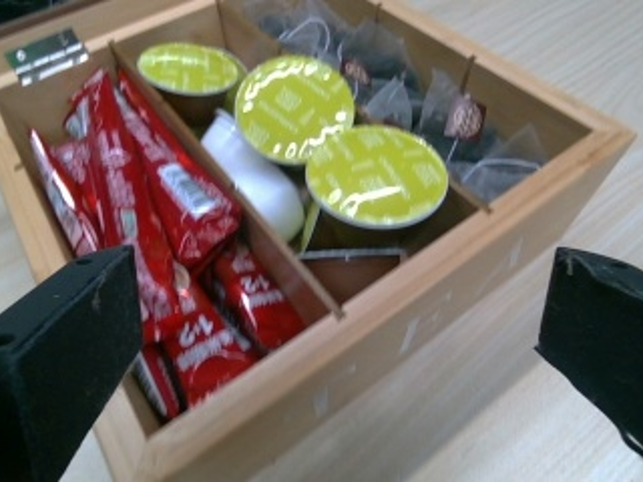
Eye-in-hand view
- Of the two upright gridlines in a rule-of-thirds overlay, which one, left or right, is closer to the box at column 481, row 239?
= right
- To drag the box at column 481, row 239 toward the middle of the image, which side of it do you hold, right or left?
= left
